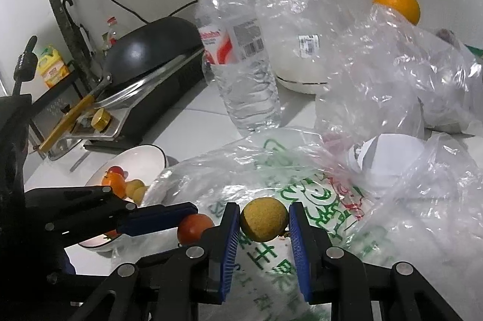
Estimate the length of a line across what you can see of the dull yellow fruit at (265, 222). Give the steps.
Physical span ~ 2.4 cm
Opposite edges: (255, 198), (272, 240)
Apparent span = sqrt((272 - 255)**2 + (240 - 198)**2) = 45 px
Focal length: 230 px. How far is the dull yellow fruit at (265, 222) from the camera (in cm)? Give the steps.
Distance = focal length * physical span / apparent span = 230 * 2.4 / 45 = 12.3 cm
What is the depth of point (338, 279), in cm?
6.6
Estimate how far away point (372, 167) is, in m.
0.179
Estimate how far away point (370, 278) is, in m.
0.066
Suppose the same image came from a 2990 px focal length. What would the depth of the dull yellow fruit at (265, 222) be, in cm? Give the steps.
Distance = focal length * physical span / apparent span = 2990 * 2.4 / 45 = 159.5 cm
